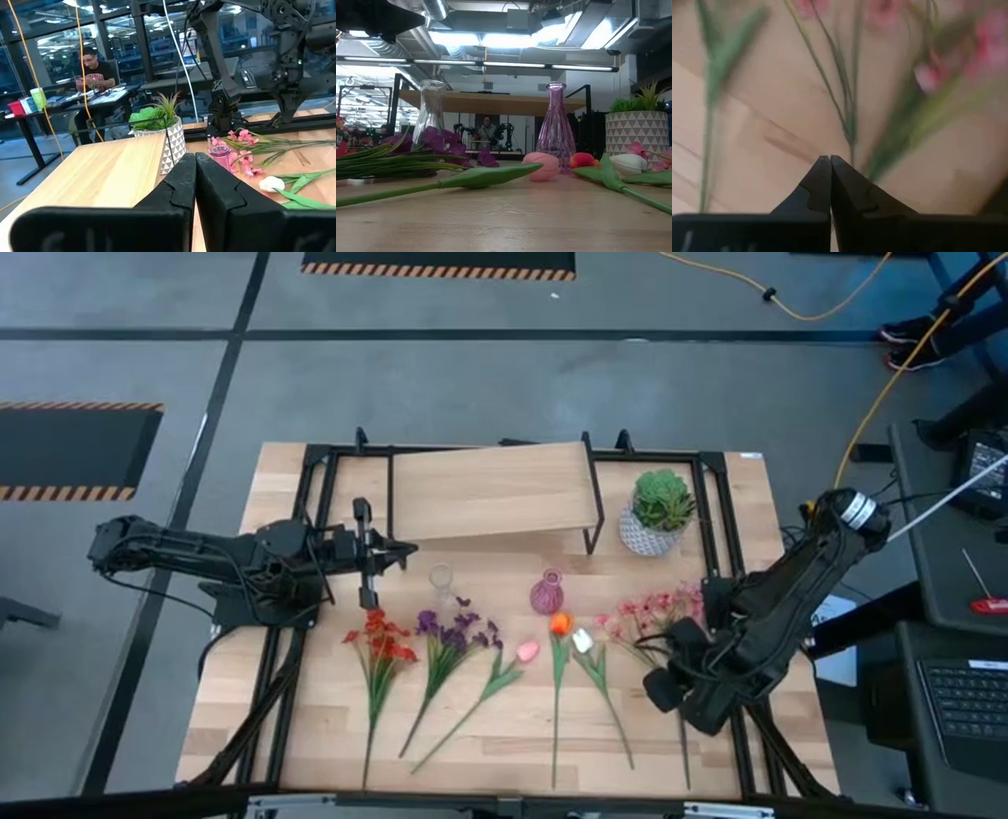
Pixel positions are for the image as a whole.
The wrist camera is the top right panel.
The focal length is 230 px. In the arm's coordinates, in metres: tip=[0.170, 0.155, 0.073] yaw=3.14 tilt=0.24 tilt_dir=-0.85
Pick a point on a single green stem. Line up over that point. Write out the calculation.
Single green stem: at (846, 105)
Where the gripper would land: (836, 127)
Error right in the picture ≈ 0.008 m
Error up in the picture ≈ 0.019 m
Picture right, in the arm's axes = (cos(yaw), sin(yaw)) = (cos(3.14), sin(3.14)) = (-1.000, 0.002)
Picture up, in the arm's axes = (-sin(yaw), cos(yaw)) = (-0.002, -1.000)
Move = error right × picture right + error up × picture up = 0.008 × (-1.000, 0.002) + 0.019 × (-0.002, -1.000) = (-0.008, -0.019) m
Goal = tip + move = (0.170, 0.155) + (-0.008, -0.019) = (0.162, 0.136) m
Distance to move = √((-0.008)² + (-0.019)²) = 0.021 m
Lined up already (within 0.02 m)? 0.021 ≥ 0.02, so no
